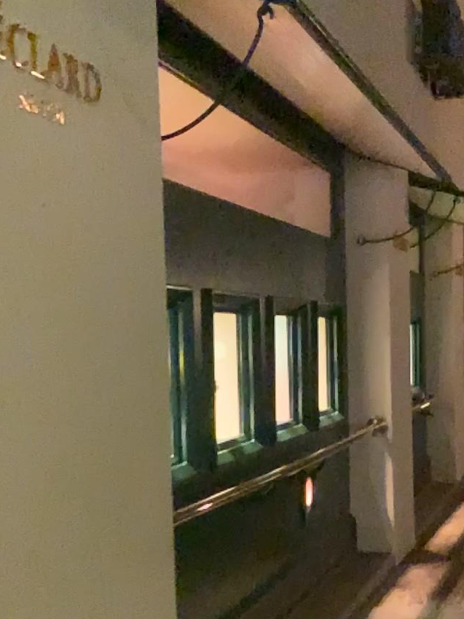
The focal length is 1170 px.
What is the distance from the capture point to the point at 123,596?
10.8 feet

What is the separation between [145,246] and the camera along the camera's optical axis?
11.7ft

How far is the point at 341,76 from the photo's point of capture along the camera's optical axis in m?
4.76

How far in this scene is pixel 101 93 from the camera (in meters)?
3.30

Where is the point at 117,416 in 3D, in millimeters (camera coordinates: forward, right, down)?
(3353, -326, 305)

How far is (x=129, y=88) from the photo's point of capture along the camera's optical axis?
3.51 m

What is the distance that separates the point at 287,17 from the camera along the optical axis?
4255 millimetres

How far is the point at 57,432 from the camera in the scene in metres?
2.92

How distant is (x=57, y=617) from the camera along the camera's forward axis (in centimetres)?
286

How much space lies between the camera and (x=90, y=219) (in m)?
3.20
